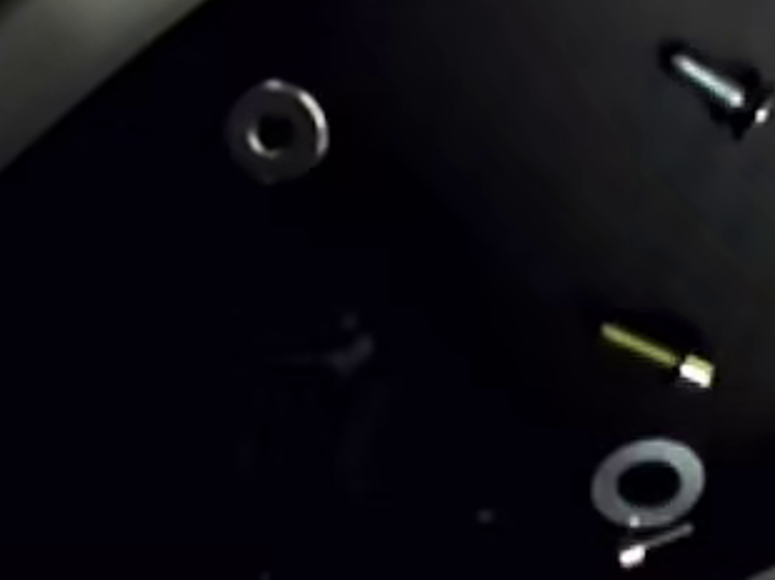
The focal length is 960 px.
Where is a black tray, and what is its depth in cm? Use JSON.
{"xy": [98, 361], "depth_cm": 17.9}
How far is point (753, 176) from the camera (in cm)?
16.2
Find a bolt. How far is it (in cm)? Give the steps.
Location: (741, 96)
Edges: (696, 56), (762, 122)
Apparent size = √((762 - 696)² + (122 - 56)²) = 93 px
Actual size ≈ 1.5 cm
Depth = focal length · actual size / apparent size = 960 · 1.5 / 93 = 15.5 cm
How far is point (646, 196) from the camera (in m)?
0.164
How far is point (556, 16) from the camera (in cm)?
14.8
